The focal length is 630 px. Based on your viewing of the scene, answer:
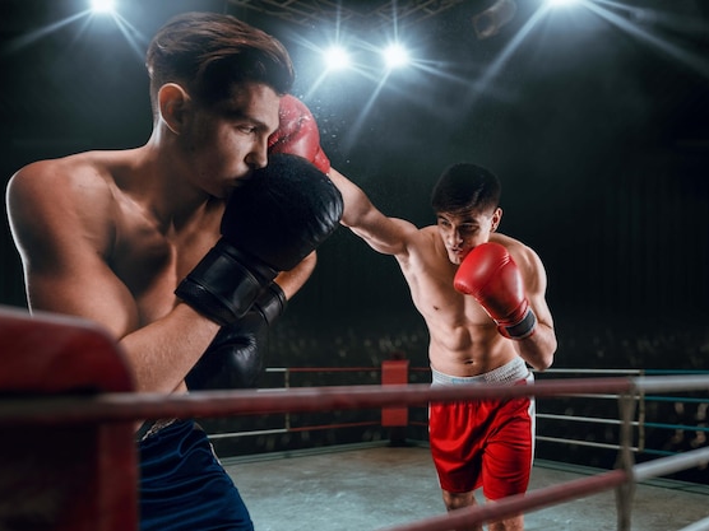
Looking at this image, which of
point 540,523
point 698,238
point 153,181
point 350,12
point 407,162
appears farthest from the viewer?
point 407,162

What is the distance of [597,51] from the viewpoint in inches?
189

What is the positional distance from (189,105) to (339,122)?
4903 mm

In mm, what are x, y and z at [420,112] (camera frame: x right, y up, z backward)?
(614, 1432, -5921)

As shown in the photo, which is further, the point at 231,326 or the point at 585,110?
the point at 585,110

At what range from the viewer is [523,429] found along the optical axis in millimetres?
2127

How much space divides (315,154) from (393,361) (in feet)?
13.6

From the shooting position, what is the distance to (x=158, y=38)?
4.26ft

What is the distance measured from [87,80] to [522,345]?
12.8 feet

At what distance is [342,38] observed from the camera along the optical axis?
5215mm

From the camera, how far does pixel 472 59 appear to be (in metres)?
5.60

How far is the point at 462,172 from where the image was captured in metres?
2.34

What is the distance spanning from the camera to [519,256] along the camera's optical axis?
8.53 feet

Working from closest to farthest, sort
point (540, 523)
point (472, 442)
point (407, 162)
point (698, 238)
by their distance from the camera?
point (472, 442) < point (540, 523) < point (698, 238) < point (407, 162)

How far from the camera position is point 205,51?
125 centimetres

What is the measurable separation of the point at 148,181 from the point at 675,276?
13.1 feet

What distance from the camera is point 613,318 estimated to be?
4.64 meters

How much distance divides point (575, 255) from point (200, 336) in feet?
14.1

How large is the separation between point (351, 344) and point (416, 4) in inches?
117

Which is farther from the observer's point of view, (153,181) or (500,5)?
(500,5)

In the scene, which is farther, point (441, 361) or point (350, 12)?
point (350, 12)

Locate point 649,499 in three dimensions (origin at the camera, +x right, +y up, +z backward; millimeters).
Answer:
(1718, -1366, -3689)

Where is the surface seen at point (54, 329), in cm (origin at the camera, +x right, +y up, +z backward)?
(-15, -3, -31)
